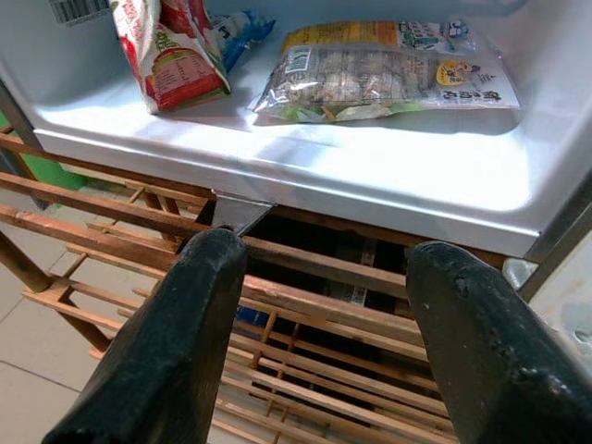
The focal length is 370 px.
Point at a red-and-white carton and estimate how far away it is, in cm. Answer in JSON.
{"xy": [171, 51], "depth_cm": 25.4}
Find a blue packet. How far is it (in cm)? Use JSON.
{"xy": [242, 26], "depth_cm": 33.5}
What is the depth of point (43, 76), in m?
0.287
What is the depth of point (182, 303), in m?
0.064
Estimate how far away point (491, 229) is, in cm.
21.3
